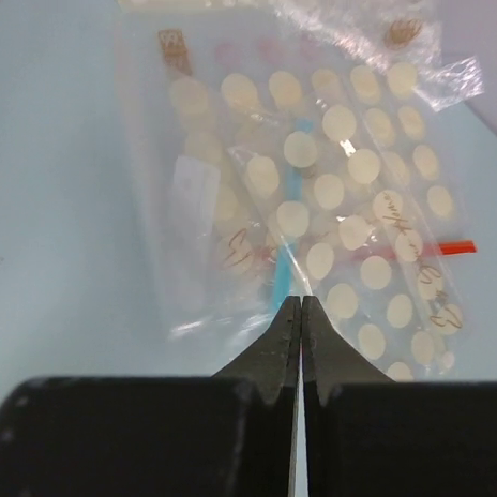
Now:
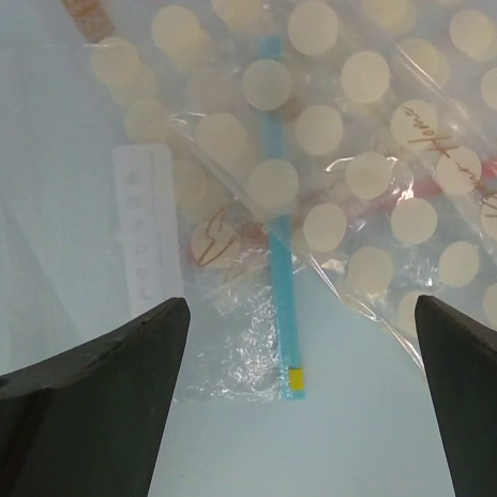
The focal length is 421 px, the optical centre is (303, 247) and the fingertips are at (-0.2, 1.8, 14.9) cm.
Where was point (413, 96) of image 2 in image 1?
[390, 188]
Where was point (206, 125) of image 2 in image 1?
[255, 163]
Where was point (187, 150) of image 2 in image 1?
[234, 176]
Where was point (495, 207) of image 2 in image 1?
[427, 276]
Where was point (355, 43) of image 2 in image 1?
[360, 142]
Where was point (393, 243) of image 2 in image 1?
[360, 285]
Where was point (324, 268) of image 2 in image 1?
[313, 290]
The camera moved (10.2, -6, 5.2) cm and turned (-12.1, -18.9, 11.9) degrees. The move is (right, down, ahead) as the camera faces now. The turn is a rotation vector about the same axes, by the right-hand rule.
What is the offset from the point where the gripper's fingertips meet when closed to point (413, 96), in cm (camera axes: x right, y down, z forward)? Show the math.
In image 1: (390, 188)
Lens distortion: small
With the camera's turn undone = (390, 188) rotated by (12.1, 18.9, -11.9) degrees = (534, 41)
Shift in x = 534 - 413 = 121 px
Pixels from centre = 534 - 303 = 231 px
Depth = (focal length * move right - pixels from centre * move ahead) / shift = (421 * 10.2 - 231 * 5.2) / 121 = (4294.2 - 1201.2) / 121 = 3093 / 121 = 25.6 cm
Right of the camera = (x - centre x) * depth / focal length = (413 - 303) * 25.6 / 421 = 6.7 cm
Down from the camera = (y - centre y) * depth / focal length = (96 - 247) * 25.6 / 421 = -9.2 cm
From the fingertips = (right, down, depth) - fingertips = (6.7, -9.2, 25.6) - (-0.2, 1.8, 14.9) = (6.9, -11.0, 10.7) cm
Is that point where the fingertips would close? no
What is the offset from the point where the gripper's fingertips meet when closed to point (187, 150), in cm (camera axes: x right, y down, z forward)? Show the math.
In image 1: (234, 176)
Lens distortion: small
With the camera's turn undone = (234, 176) rotated by (12.1, 18.9, -11.9) degrees = (350, 82)
Shift in x = 350 - 187 = 163 px
Pixels from centre = 350 - 303 = 47 px
Depth = (focal length * move right - pixels from centre * move ahead) / shift = (421 * 10.2 - 47 * 5.2) / 163 = (4294.2 - 244.4) / 163 = 4049.8 / 163 = 24.8 cm
Right of the camera = (x - centre x) * depth / focal length = (187 - 303) * 24.8 / 421 = -6.8 cm
Down from the camera = (y - centre y) * depth / focal length = (150 - 247) * 24.8 / 421 = -5.7 cm
From the fingertips = (right, down, depth) - fingertips = (-6.8, -5.7, 24.8) - (-0.2, 1.8, 14.9) = (-6.6, -7.5, 9.9) cm
Is that point where the fingertips would close? no
